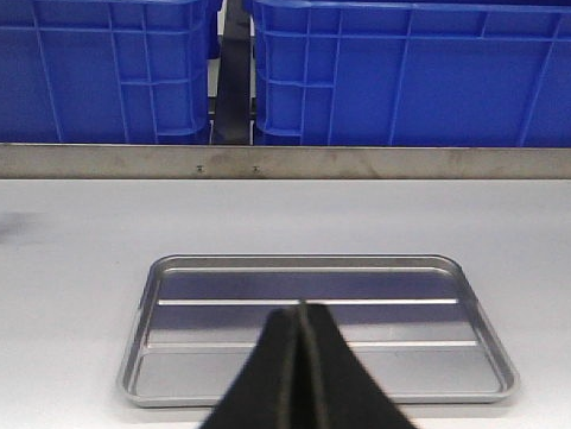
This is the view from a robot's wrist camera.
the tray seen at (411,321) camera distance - 40.2 cm
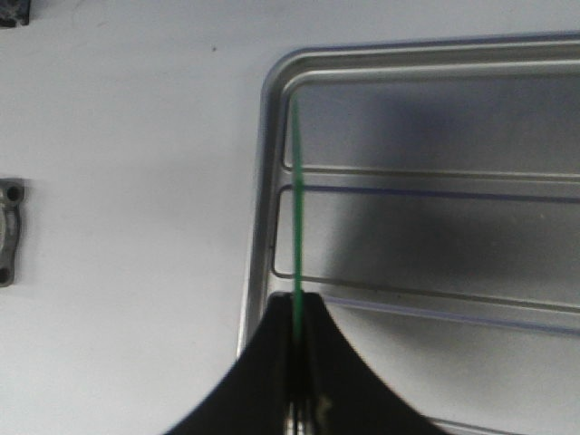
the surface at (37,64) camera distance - 23.1 cm
